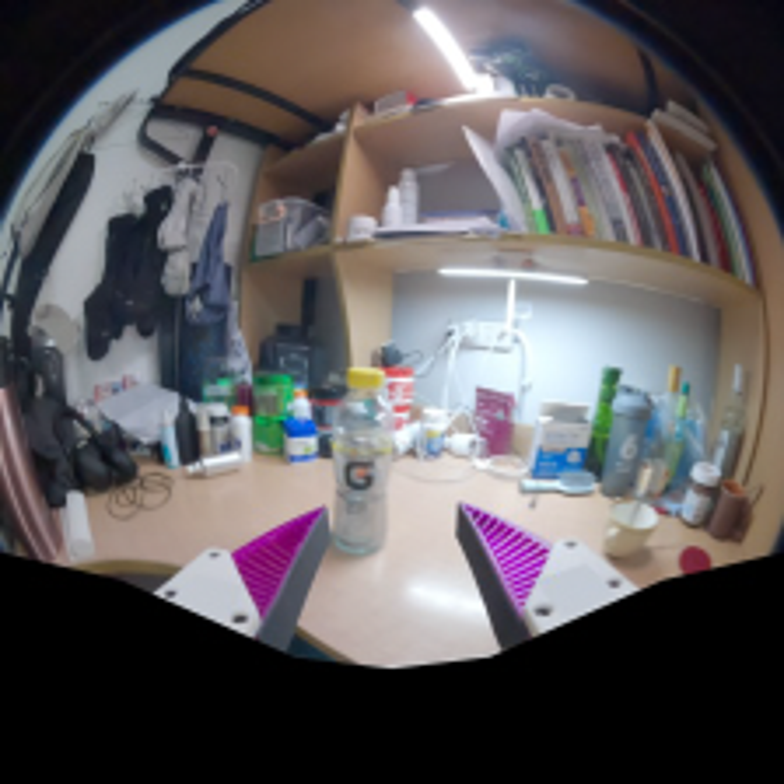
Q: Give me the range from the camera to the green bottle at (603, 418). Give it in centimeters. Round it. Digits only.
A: 56
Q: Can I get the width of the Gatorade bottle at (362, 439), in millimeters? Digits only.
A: 64
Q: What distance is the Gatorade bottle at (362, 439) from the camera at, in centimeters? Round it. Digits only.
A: 33
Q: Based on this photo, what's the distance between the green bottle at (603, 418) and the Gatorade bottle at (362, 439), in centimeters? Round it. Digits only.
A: 55
